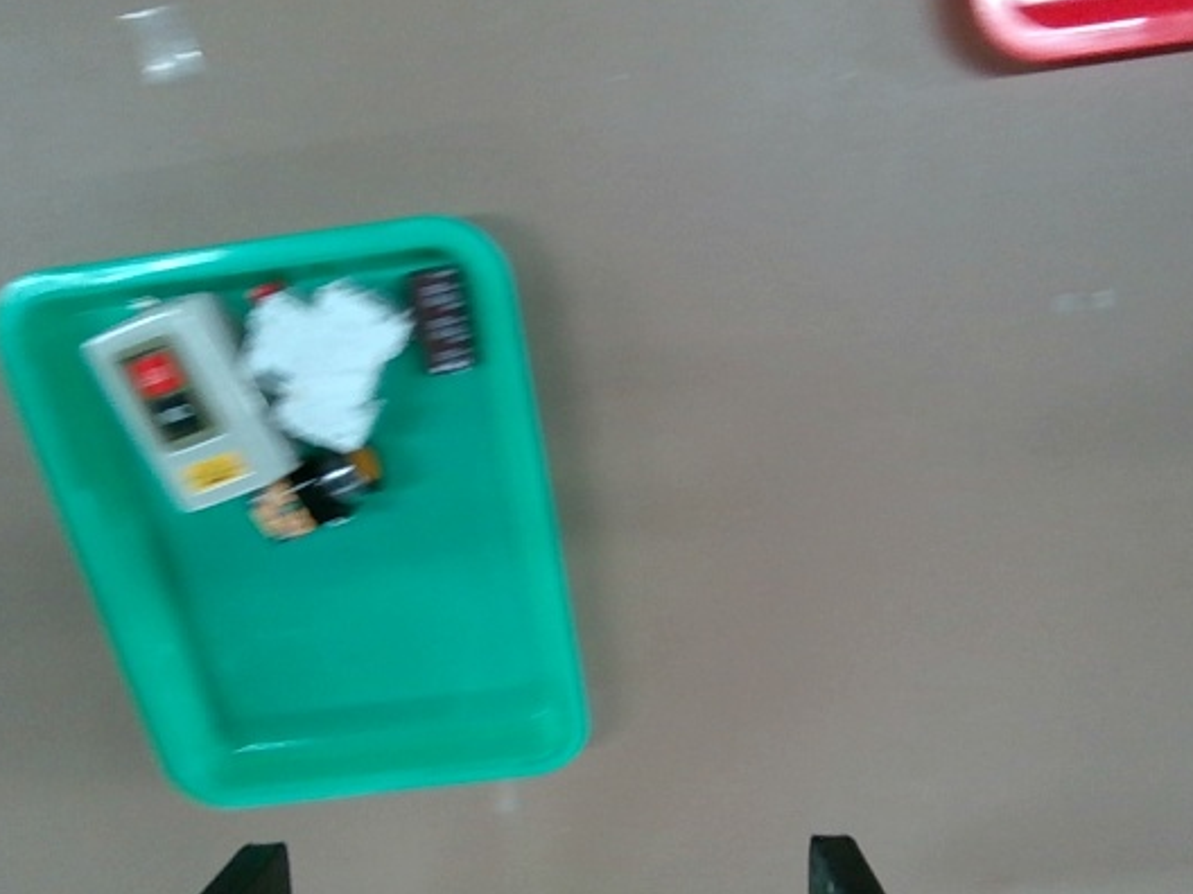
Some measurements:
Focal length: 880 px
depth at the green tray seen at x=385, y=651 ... 21.3in
